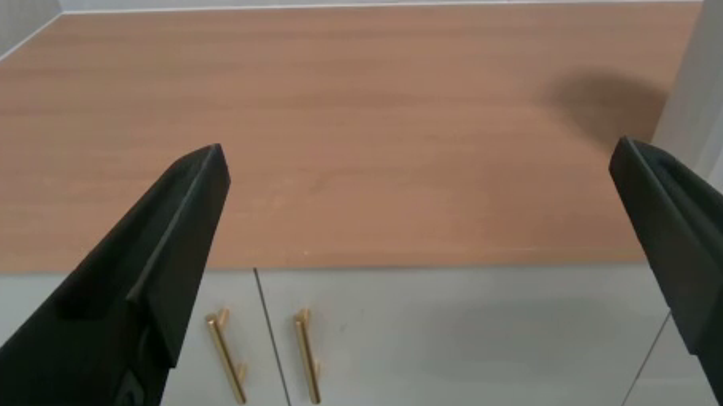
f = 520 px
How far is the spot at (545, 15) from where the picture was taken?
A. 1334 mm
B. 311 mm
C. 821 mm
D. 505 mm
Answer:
C. 821 mm
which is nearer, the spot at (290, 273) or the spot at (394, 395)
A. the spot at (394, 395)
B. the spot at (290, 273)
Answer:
B. the spot at (290, 273)
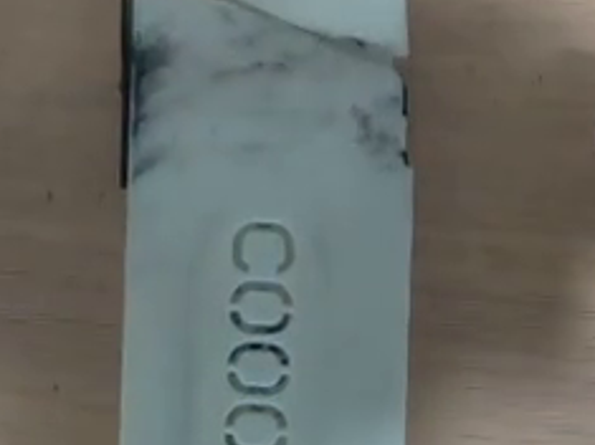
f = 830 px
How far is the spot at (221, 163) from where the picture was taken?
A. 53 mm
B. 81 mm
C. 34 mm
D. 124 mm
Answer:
D. 124 mm
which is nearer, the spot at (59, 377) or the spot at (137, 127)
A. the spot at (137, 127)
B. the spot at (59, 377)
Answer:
A. the spot at (137, 127)
